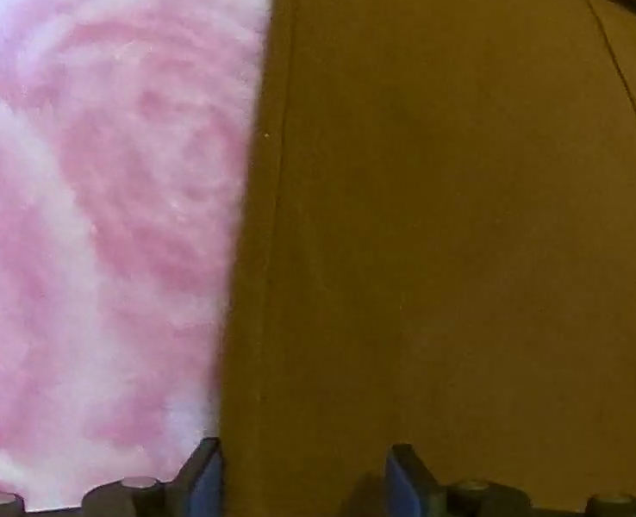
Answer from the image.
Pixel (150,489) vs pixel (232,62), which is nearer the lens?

pixel (150,489)

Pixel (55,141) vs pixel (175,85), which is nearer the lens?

pixel (55,141)

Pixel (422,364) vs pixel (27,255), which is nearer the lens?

pixel (27,255)

